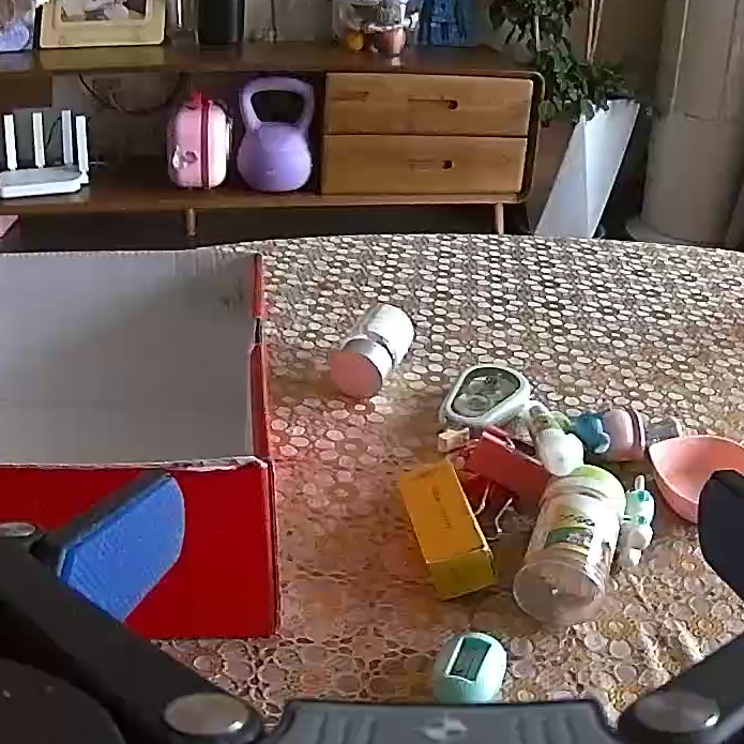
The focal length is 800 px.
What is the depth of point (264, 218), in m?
2.074
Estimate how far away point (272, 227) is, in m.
2.052
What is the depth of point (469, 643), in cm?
32.7
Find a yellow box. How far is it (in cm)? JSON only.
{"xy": [446, 529], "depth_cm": 38.2}
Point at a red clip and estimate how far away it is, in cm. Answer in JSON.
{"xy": [500, 462], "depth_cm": 43.8}
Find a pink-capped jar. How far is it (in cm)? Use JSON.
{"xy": [372, 348], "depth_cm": 53.0}
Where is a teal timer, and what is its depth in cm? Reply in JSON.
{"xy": [470, 667], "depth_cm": 31.4}
